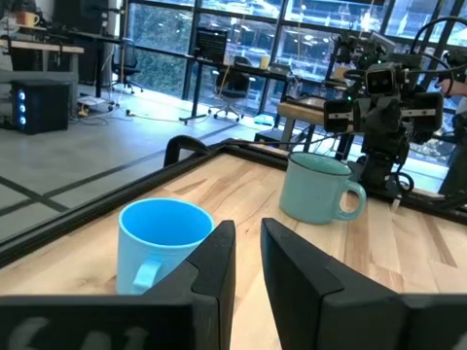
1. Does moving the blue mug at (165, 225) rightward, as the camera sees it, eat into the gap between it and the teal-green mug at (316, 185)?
yes
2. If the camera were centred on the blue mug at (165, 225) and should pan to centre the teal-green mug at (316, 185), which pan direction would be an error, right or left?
left
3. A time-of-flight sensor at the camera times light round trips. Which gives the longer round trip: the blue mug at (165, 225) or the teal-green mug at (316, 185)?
the teal-green mug
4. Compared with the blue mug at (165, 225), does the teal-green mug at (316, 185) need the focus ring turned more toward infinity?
yes
